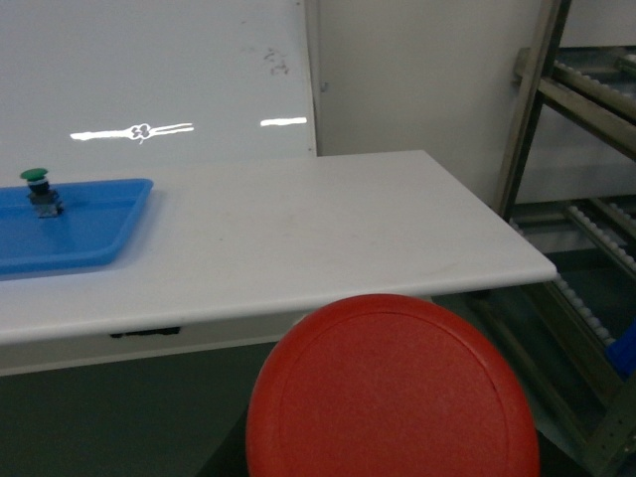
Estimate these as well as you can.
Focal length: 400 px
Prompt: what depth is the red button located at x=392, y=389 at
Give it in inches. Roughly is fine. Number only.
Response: 3

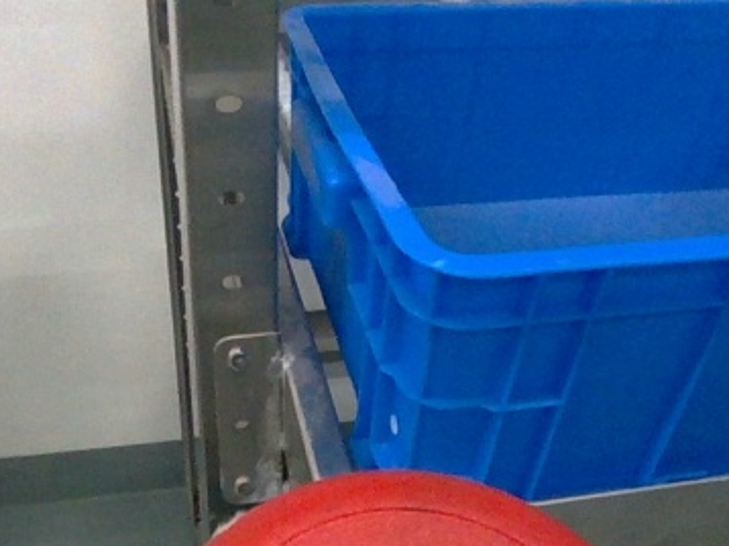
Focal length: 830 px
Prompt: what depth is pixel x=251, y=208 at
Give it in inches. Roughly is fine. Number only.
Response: 18

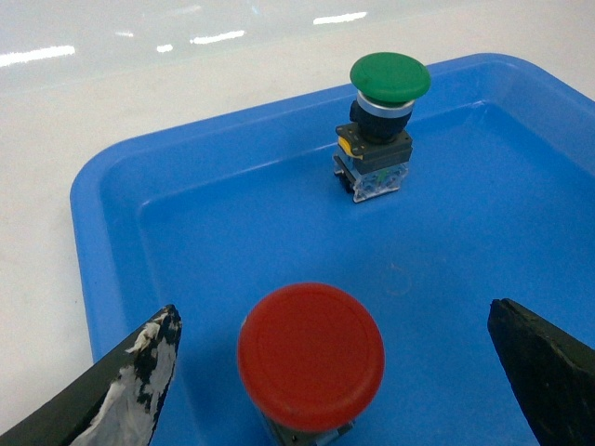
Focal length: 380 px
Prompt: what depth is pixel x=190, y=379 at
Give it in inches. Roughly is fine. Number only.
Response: 6

